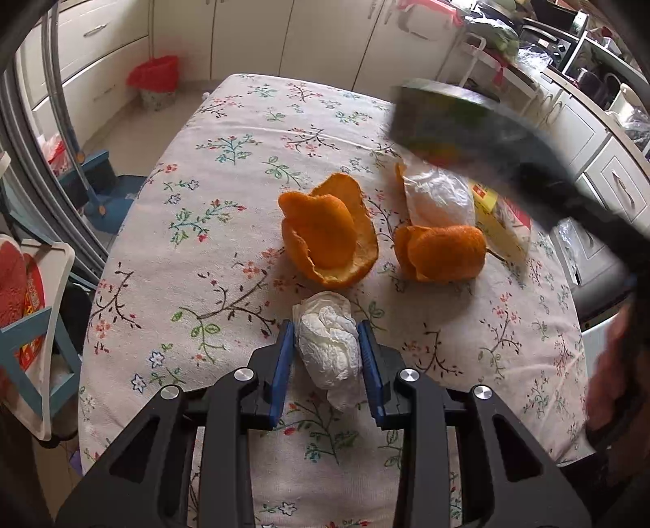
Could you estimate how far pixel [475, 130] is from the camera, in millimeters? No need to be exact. approximately 105 mm
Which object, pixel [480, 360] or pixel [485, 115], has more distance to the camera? pixel [480, 360]
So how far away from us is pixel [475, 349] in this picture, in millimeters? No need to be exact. approximately 149 mm
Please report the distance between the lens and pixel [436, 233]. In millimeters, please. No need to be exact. approximately 151 mm
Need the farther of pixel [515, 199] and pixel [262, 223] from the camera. pixel [262, 223]
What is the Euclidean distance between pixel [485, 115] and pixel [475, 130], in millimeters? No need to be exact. approximately 11 mm
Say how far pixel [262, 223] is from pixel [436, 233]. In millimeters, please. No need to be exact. approximately 114 mm
